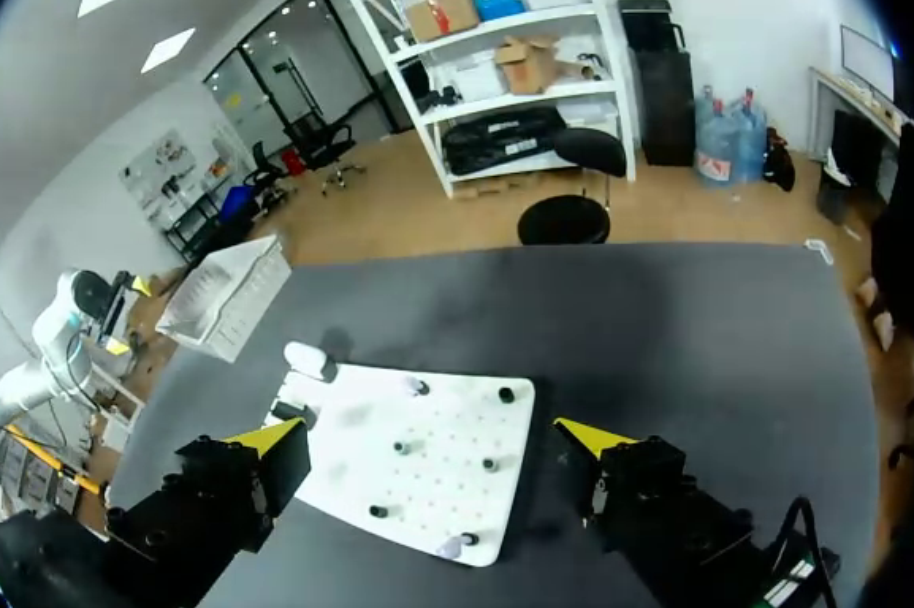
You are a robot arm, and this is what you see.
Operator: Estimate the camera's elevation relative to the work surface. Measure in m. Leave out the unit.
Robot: 0.262
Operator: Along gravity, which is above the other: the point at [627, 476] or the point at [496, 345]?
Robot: point at [627, 476]
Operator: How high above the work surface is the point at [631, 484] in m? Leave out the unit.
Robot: 0.181
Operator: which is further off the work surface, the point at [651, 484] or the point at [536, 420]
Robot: point at [651, 484]
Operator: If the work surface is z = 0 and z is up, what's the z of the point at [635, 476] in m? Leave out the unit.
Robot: 0.181
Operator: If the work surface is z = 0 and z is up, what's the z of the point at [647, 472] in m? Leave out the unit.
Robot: 0.180
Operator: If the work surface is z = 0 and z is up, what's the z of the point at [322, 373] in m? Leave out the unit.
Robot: 0.024
